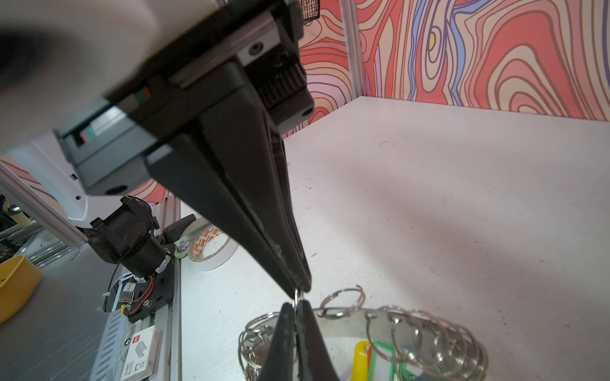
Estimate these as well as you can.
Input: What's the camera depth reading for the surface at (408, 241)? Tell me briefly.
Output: It's 30.7 centimeters away.
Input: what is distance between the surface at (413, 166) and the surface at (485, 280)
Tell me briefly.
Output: Roughly 22.9 centimeters in a straight line.
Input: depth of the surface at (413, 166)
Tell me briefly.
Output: It's 43.0 centimeters away.
